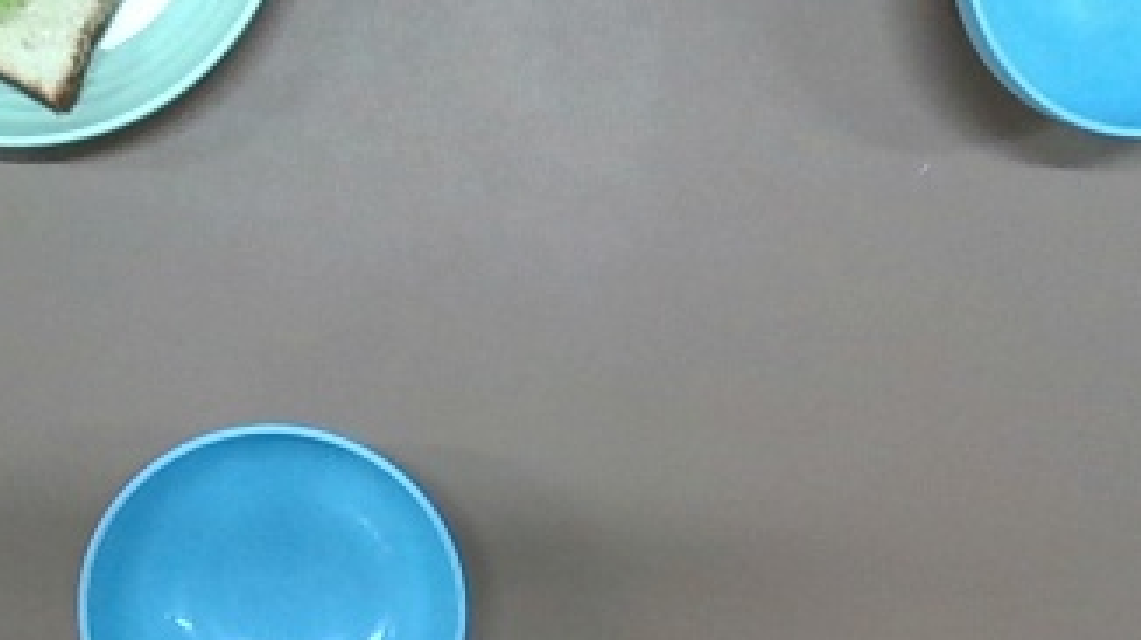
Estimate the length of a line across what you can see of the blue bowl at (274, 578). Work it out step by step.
True size ≈ 13.3 cm
Edges: (83, 590), (463, 628)
Size in pixels = √((463 - 83)² + (628 - 590)²) = 382 px
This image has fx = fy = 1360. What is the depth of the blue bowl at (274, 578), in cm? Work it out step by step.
Distance from the camera = focal length × true size / size in pixels = 1360 × 13.3 / 382 = 47.4 cm
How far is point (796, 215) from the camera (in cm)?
52.2
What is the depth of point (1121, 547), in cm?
55.8
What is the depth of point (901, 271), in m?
0.53
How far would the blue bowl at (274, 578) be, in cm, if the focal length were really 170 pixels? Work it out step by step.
Distance from the camera = focal length × true size / size in pixels = 170 × 13.3 / 382 = 5.9 cm
